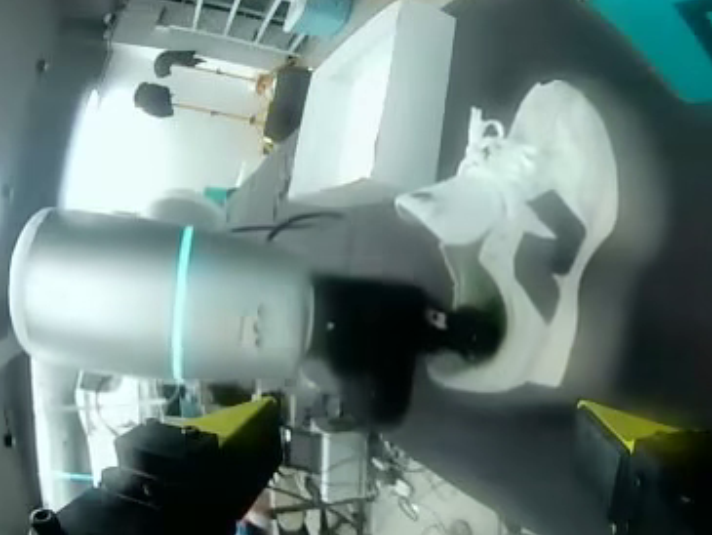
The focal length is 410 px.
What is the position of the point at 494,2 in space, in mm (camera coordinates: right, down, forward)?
(175, -366, 458)

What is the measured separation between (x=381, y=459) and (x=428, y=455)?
169.5 cm

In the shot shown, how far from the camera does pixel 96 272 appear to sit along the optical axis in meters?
0.193

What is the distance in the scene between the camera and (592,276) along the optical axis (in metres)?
0.316

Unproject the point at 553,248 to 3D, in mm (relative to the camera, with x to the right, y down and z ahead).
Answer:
(176, -16, 341)

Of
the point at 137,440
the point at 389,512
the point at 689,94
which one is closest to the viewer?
the point at 137,440

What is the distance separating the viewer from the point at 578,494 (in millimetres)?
296

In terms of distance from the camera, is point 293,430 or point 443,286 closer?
point 443,286

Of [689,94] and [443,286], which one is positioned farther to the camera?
[443,286]

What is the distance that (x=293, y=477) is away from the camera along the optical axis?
87.55 inches

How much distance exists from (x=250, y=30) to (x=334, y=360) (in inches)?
203.27

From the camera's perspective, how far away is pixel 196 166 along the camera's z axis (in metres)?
4.321

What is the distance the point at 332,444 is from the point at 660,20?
6.943ft

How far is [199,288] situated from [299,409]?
2.499 metres

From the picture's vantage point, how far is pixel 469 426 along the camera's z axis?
443mm

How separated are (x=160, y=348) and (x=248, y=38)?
16.831 feet

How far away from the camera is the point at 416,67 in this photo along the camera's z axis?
1.686 ft

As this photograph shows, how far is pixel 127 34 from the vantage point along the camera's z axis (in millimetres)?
3842

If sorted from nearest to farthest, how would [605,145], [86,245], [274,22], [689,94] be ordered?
[86,245] → [689,94] → [605,145] → [274,22]

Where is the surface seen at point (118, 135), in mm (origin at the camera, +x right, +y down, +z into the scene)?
(-2759, -1418, 3940)

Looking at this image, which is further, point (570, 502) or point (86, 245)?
point (570, 502)

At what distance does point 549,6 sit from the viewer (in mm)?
370

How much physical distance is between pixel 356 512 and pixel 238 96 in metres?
4.379
